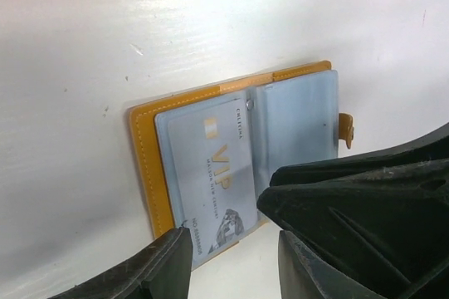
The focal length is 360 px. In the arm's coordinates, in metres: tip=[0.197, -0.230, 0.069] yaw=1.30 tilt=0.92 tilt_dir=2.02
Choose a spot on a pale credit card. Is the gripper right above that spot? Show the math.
Pale credit card: at (209, 133)
Going straight down, the gripper lands at: (157, 200)
Error right in the image: about 0.036 m
Error up in the image: about 0.032 m
Image right, in the arm's axes = (cos(yaw), sin(yaw)) = (cos(1.30), sin(1.30)) = (0.267, 0.964)
Image up, in the arm's axes = (-sin(yaw), cos(yaw)) = (-0.964, 0.267)
Move = error right * image right + error up * image up = 0.036 * (0.267, 0.964) + 0.032 * (-0.964, 0.267) = (-0.021, 0.043) m
Target = tip + move = (0.197, -0.230) + (-0.021, 0.043) = (0.176, -0.187) m
Length of the move = sqrt((-0.021)^2 + 0.043^2) = 0.048 m
Lined up (within 0.02 m)? 0.048 >= 0.02, so no
